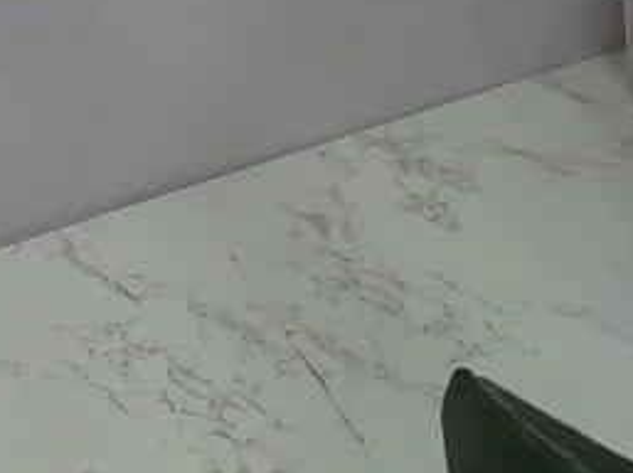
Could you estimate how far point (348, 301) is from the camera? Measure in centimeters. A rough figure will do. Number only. 65
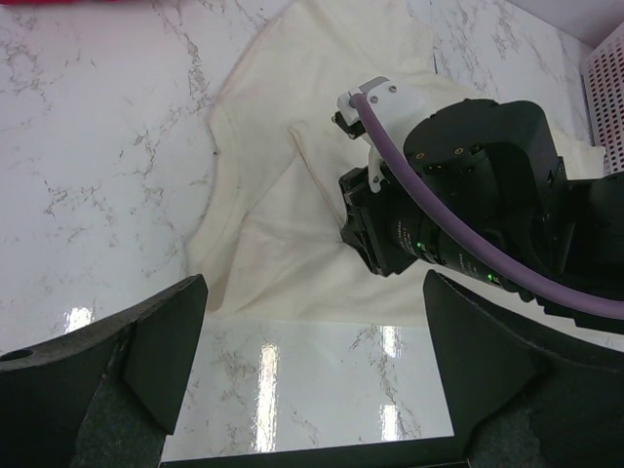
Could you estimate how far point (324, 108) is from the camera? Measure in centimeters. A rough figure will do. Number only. 45
